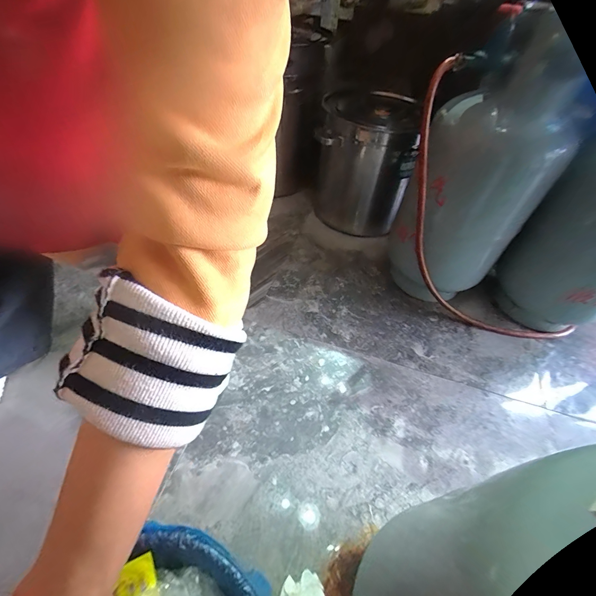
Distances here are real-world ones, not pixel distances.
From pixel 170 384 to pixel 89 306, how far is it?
905 millimetres

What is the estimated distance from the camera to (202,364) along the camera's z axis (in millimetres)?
171

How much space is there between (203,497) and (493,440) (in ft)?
2.117

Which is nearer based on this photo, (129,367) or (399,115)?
(129,367)

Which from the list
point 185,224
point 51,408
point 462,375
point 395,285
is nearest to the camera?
point 185,224

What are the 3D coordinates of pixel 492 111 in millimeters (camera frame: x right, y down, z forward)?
(438, -421, 682)

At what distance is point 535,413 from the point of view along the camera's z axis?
28.54 inches

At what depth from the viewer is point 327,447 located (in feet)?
2.188

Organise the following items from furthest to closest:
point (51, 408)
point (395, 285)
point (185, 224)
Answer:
point (395, 285)
point (51, 408)
point (185, 224)

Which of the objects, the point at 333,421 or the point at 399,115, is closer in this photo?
the point at 333,421

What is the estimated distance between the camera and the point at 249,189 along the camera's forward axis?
0.168 m

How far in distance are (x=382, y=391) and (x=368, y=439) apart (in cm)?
12.8

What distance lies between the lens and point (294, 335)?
86.9cm

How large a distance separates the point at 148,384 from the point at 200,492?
1.874 ft

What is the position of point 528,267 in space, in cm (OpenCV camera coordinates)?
(71.7, -9.5, 93.9)

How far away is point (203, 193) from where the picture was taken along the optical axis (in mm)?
159

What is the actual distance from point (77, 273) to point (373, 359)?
0.939 metres

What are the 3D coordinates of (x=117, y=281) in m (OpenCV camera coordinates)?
(-0.100, -0.009, 0.169)

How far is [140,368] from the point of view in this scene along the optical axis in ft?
0.531

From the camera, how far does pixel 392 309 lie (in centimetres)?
95.9

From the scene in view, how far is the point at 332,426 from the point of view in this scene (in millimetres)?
699

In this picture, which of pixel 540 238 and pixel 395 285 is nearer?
pixel 540 238

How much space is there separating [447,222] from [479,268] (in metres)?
0.213
